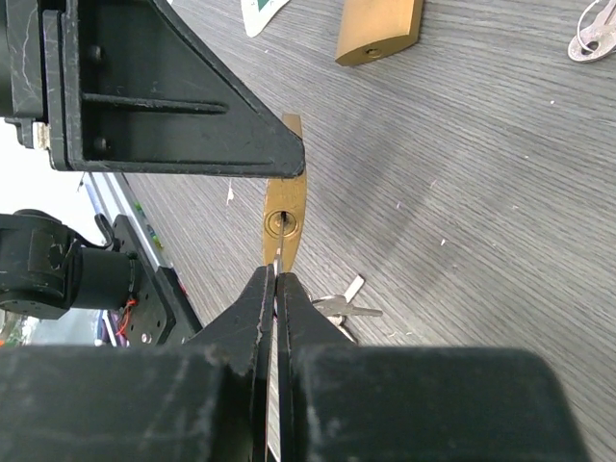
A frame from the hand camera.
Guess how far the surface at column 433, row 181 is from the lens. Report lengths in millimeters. 224 mm.
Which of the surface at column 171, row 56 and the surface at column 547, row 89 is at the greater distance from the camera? The surface at column 547, row 89.
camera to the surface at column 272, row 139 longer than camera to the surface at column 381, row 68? No.
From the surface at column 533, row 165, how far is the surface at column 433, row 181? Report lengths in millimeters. 48 mm.
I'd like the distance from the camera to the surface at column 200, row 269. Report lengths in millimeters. 366 mm.
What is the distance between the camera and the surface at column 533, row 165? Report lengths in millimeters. 191 mm.
